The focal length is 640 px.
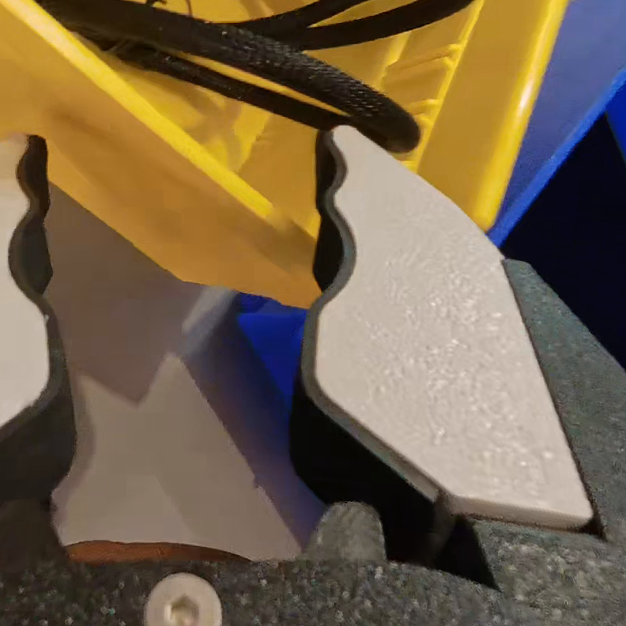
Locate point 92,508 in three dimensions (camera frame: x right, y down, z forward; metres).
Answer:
(-0.071, 0.060, 0.209)

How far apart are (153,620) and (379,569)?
1.9cm

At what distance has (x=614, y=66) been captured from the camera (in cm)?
22.1

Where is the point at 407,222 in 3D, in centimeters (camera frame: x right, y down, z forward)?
(1.4, -1.5, 10.2)

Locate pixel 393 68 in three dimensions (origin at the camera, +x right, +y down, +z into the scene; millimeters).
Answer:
(26, -82, 207)

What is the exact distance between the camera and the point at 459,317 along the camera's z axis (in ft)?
0.290

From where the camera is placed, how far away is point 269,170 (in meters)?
0.220

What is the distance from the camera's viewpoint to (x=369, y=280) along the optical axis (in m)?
0.091

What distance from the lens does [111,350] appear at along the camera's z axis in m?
0.209

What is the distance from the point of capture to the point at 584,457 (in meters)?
0.076

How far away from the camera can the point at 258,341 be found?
21.2 centimetres

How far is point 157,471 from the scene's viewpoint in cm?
22.4

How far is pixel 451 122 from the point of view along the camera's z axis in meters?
0.178
